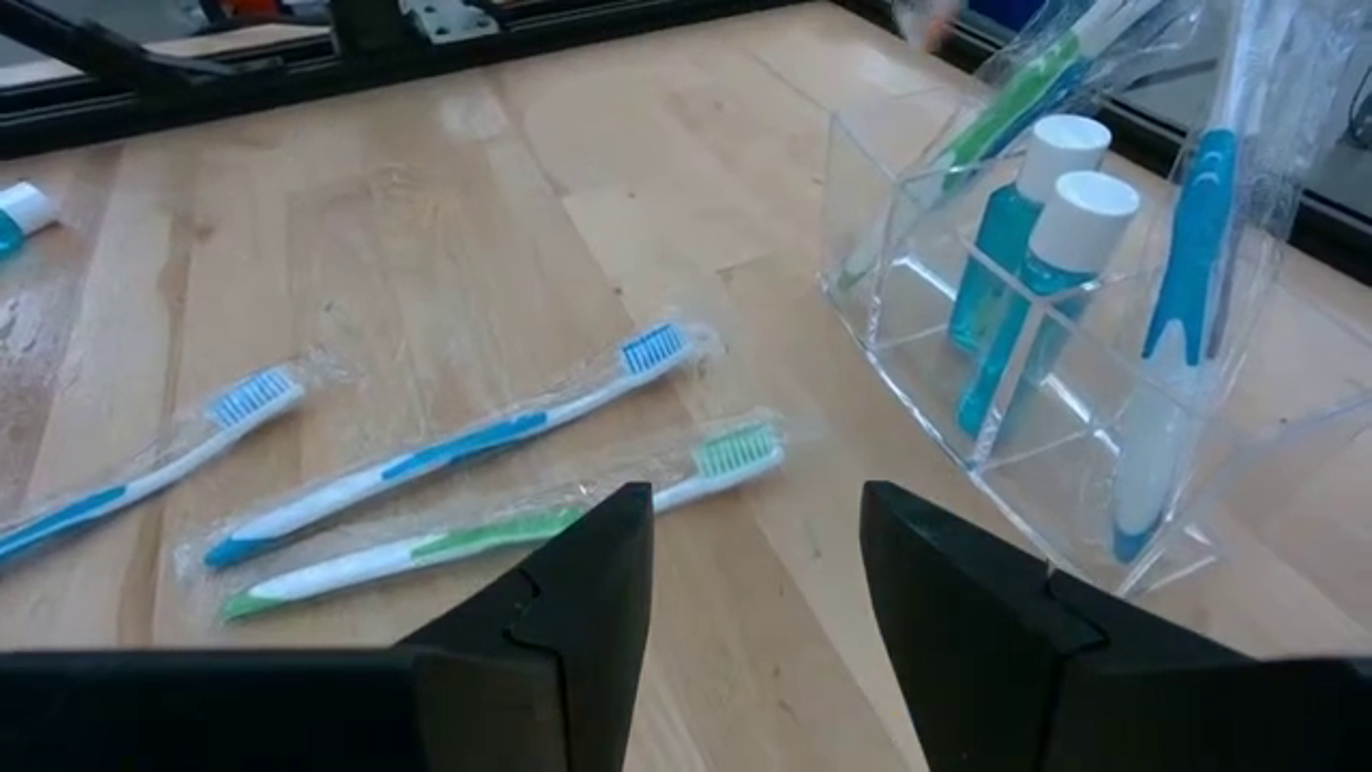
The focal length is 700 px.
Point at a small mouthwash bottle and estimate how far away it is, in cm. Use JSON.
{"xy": [1068, 140], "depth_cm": 20.8}
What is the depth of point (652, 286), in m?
0.321
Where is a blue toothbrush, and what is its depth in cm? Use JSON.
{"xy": [264, 395], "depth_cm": 26.4}
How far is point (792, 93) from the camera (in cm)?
46.1
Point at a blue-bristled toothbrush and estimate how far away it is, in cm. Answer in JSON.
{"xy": [650, 354], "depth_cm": 27.2}
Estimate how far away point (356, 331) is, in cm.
30.6
